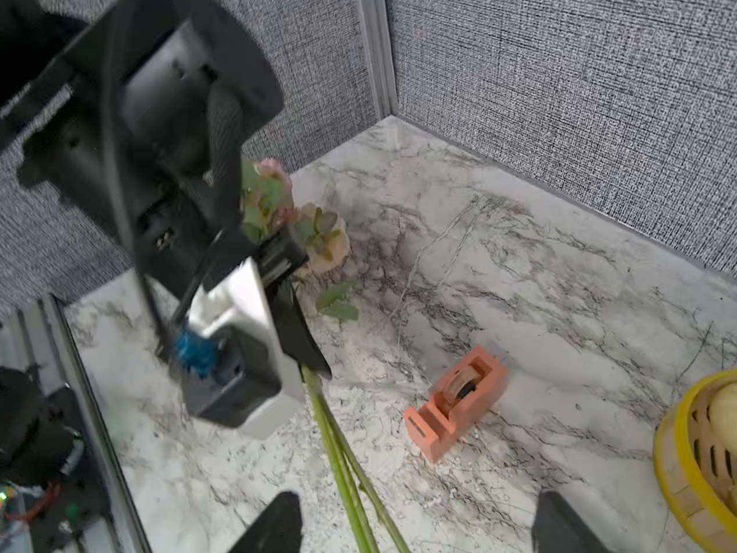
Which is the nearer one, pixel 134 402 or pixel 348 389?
pixel 348 389

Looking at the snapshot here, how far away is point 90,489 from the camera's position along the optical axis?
467 mm

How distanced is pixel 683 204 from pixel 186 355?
607 millimetres

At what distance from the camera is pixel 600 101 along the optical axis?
528mm

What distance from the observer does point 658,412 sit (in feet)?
1.294

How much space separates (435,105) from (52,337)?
30.20 inches

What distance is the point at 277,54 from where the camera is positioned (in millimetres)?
782

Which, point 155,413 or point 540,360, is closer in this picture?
point 540,360

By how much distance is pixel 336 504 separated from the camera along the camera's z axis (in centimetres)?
41.0

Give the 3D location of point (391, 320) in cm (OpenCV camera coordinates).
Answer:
(3.5, 5.8, 55.0)

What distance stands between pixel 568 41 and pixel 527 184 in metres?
0.211

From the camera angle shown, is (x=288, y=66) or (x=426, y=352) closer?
(x=426, y=352)

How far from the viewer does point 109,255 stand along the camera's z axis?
2.535ft

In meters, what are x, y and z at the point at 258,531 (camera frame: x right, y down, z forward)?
(-0.021, 0.048, 0.080)

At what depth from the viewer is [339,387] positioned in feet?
1.634

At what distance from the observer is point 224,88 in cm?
19.7

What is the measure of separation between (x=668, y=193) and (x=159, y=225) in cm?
59.8
